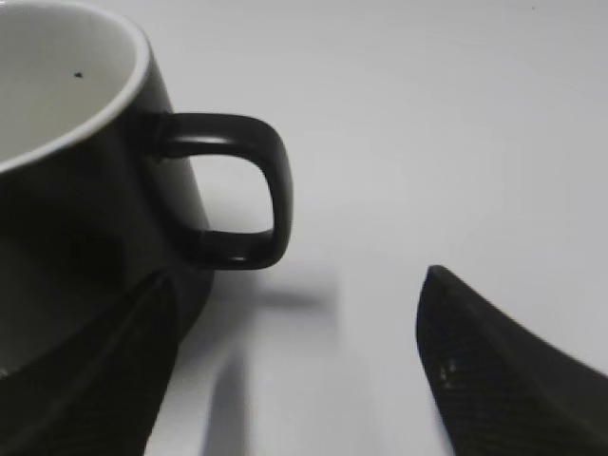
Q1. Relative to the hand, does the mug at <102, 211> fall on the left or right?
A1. Left!

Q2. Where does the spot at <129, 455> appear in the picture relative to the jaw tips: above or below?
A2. Below

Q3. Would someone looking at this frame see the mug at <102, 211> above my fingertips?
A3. Yes

